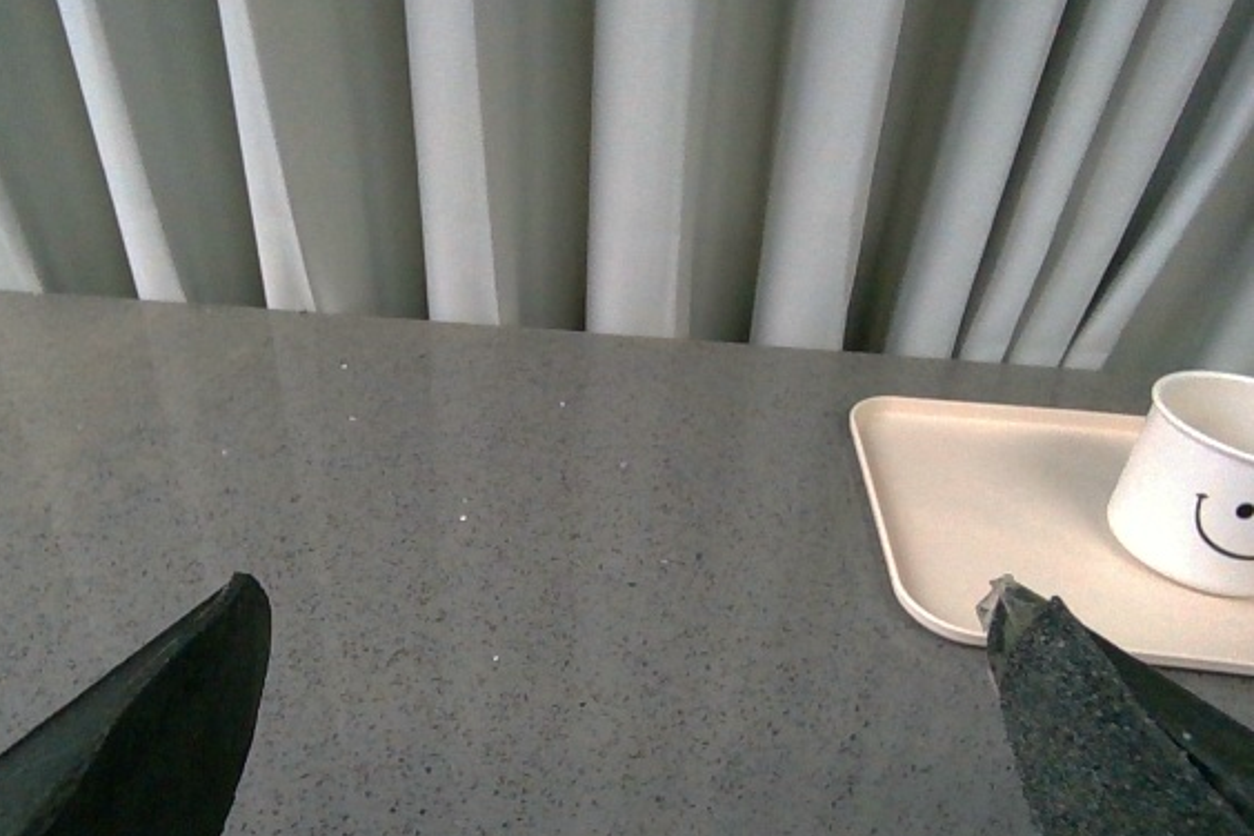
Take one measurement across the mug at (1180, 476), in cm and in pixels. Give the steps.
Real span ≈ 10.5 cm
Opposite edges: (1180, 374), (1180, 581)
Apparent span = 581 - 374 = 207 px
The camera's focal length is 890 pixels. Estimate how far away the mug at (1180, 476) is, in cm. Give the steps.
Depth = focal length * real span / apparent span = 890 * 10.5 / 207 = 45.1 cm
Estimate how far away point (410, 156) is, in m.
0.671
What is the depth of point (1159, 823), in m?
0.074
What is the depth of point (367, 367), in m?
0.653
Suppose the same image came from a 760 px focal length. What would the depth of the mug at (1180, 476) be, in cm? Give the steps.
Depth = focal length * real span / apparent span = 760 * 10.5 / 207 = 38.6 cm
